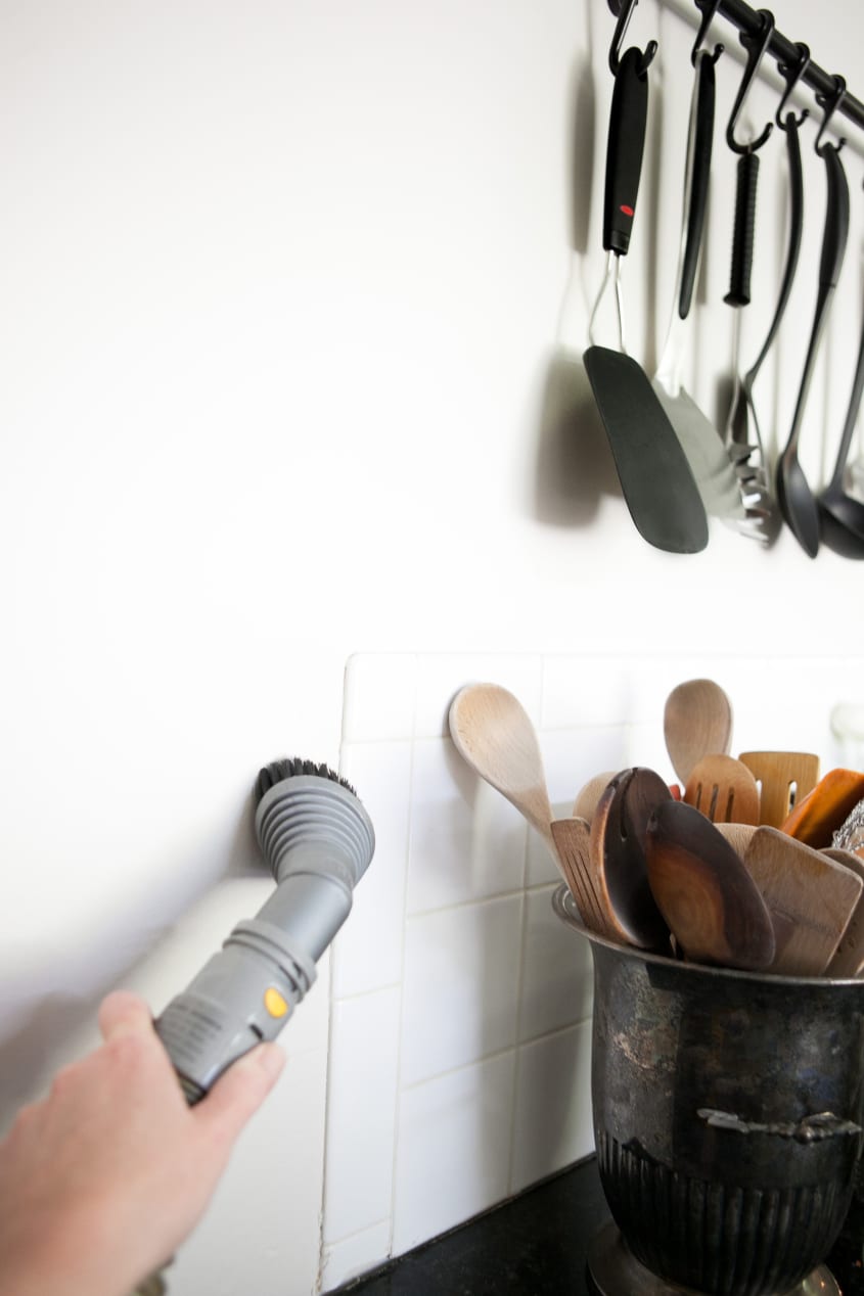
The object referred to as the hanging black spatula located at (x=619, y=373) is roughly 34 cm long.
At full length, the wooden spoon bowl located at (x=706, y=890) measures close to 10 cm.
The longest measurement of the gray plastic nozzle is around 16 cm.
